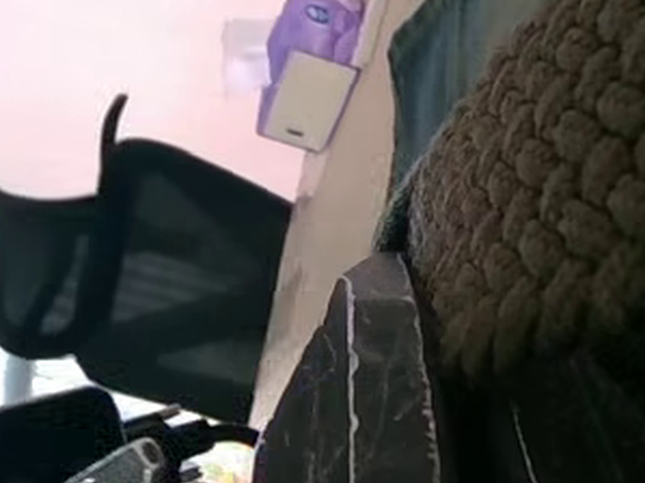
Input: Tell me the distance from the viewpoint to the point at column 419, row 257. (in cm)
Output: Approximately 8.5 cm.
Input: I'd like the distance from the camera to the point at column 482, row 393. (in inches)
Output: Approximately 2.8 in.
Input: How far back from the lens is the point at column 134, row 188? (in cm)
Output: Approximately 105.6 cm.
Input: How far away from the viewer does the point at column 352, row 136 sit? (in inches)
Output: Approximately 25.8 in.
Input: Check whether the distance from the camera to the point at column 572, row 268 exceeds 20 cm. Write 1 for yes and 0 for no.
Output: 0
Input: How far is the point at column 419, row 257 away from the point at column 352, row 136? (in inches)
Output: Approximately 22.7 in.
